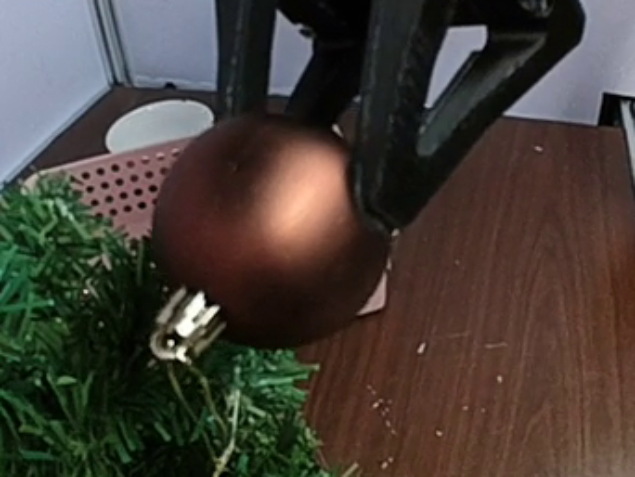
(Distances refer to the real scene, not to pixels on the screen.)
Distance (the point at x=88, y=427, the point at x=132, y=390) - 0.032 metres
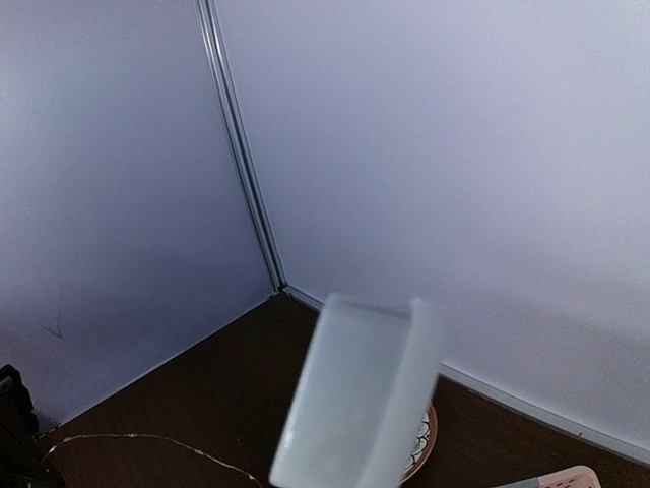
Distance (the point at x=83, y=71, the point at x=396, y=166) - 0.576 metres
